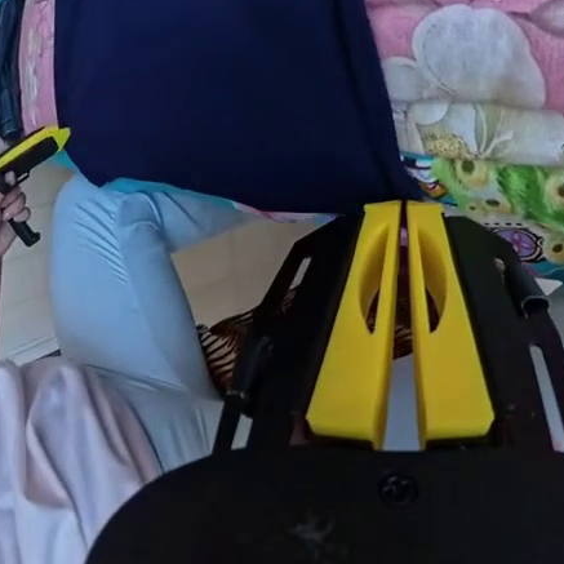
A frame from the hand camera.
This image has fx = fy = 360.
The spot at pixel (272, 402) has a depth from the camera of 71 mm.
The image puts the spot at pixel (230, 143) at a depth of 195 mm.
The z-distance from the camera to the spot at pixel (192, 80) is 186 mm.
In this image, the depth of the spot at pixel (236, 88) is roughly 167 mm.
Ranking the spot at pixel (256, 493) and the spot at pixel (83, 310) by depth, the farther comes out as the spot at pixel (83, 310).
